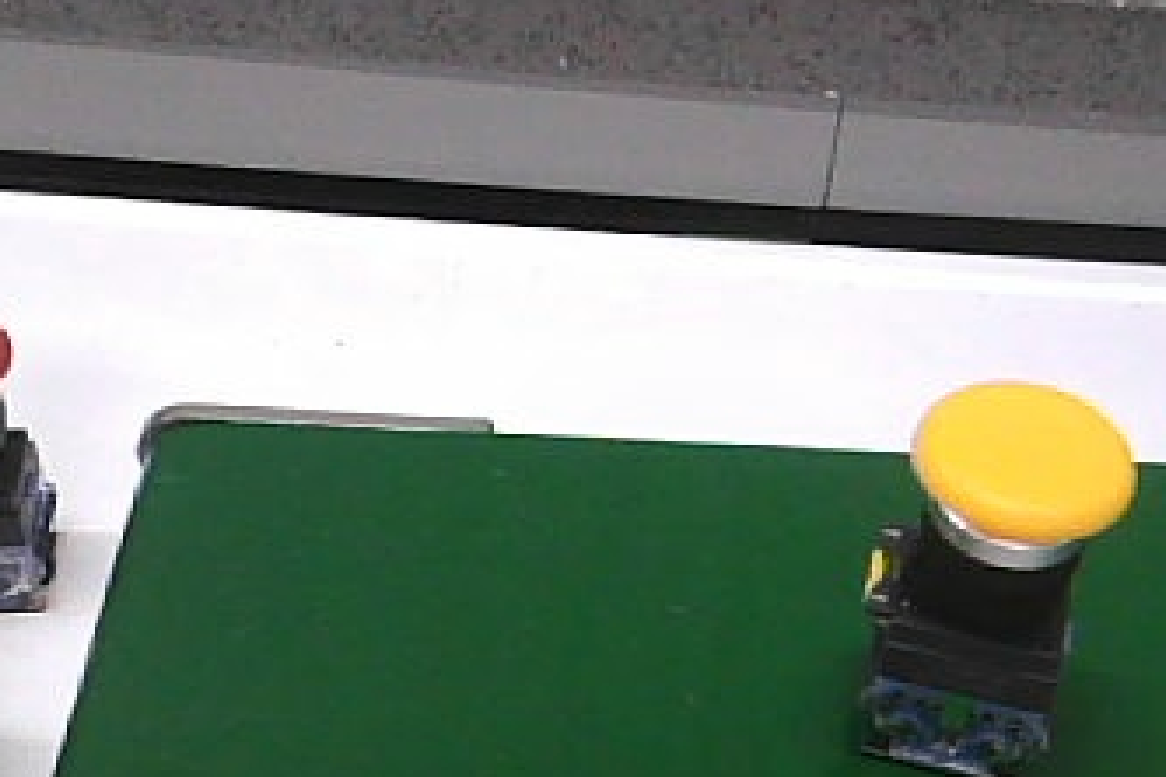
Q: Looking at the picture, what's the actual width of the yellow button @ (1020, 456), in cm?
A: About 3.7 centimetres.
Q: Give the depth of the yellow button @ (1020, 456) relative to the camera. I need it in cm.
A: About 29.4 centimetres.
